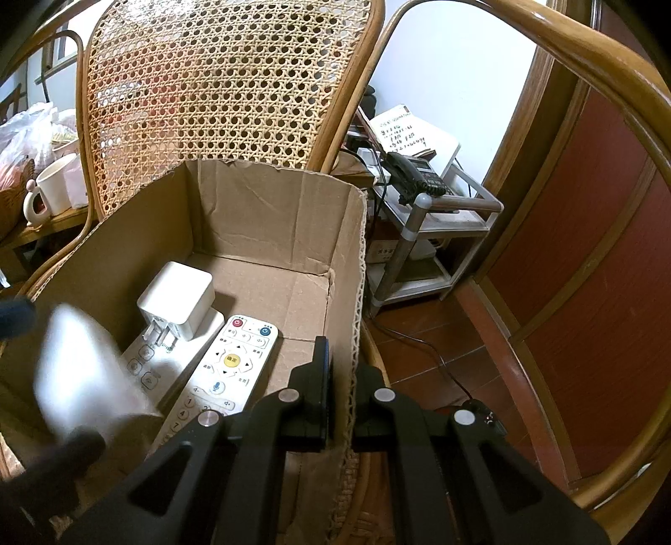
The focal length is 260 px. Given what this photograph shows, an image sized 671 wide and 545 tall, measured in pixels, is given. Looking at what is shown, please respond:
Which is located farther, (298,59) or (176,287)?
(298,59)

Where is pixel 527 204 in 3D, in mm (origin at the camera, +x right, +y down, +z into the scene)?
(685, -260, 693)

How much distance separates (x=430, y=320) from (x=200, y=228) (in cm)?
79.0

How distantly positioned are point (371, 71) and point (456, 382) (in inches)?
31.89

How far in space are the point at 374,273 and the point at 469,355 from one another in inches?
17.28

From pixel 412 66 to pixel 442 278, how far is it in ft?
3.117

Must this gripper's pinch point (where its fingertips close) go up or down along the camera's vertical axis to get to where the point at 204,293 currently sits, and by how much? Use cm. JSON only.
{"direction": "up", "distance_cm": 2.5}

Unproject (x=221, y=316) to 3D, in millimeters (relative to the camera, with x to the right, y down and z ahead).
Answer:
(-88, 30, 188)

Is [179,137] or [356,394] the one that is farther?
[179,137]

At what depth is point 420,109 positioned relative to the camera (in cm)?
88.2

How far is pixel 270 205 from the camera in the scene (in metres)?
0.212

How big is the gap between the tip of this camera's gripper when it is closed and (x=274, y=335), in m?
0.075

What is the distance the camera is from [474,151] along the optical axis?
27.41 inches

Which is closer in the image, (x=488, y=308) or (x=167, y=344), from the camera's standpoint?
(x=167, y=344)

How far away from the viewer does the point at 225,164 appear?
0.192 metres

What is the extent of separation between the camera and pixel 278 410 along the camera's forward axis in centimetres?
7.2

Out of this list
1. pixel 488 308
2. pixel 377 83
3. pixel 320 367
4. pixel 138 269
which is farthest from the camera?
pixel 377 83

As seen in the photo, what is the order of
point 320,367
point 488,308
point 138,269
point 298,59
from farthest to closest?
point 488,308
point 298,59
point 138,269
point 320,367

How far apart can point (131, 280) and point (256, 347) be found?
10.9 centimetres

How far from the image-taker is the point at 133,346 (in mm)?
144

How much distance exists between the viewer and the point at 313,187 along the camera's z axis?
196 millimetres

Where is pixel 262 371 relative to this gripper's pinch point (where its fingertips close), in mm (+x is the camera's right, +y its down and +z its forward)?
(-50, 27, 36)

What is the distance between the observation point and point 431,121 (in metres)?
0.843

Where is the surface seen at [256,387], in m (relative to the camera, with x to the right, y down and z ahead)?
(-0.053, 0.075, 0.162)

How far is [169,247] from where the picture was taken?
7.66 inches

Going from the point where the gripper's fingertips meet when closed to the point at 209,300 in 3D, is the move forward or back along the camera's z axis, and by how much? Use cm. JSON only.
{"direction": "forward", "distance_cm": 5.6}

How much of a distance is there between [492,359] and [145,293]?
3.242 ft
